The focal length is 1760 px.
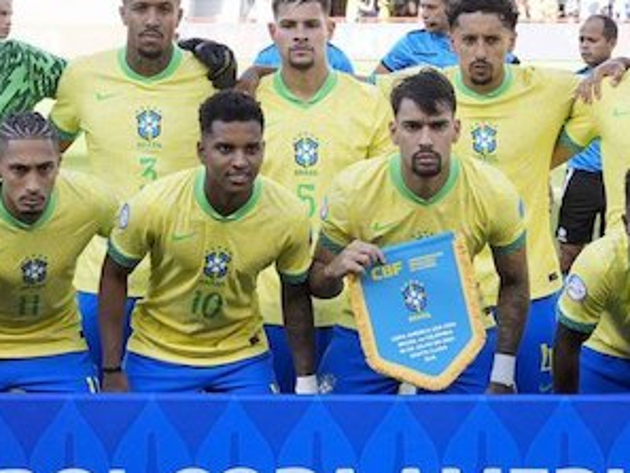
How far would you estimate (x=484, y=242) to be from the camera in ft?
21.7

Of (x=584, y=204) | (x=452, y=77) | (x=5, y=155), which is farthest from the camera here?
(x=584, y=204)

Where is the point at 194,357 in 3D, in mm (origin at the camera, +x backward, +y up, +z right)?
(-6645, -455, -454)

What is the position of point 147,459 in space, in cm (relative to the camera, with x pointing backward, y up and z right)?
(-544, -69, -51)

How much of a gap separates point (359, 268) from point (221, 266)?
0.56 meters

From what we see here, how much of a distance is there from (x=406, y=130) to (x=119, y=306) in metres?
1.24

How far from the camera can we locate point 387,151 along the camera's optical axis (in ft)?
24.0

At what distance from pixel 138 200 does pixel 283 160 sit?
96cm

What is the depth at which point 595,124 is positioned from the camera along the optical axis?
7.44m

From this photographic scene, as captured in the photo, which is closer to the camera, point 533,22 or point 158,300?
point 158,300

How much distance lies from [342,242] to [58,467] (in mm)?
1672

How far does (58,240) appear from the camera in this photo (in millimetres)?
6612

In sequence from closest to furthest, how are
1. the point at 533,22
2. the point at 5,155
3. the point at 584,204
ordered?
the point at 5,155, the point at 584,204, the point at 533,22

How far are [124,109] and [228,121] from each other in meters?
1.09

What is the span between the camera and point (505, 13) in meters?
7.18

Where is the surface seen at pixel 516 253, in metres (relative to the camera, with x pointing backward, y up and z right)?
(-6.58, -0.06, 0.76)

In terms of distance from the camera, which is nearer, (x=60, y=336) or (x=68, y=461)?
(x=68, y=461)

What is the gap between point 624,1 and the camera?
1452 inches

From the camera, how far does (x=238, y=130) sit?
6.21 m

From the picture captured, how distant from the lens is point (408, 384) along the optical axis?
6.58 metres

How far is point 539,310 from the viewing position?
7.35 meters

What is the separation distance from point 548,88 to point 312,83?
102cm

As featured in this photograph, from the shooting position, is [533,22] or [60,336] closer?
[60,336]
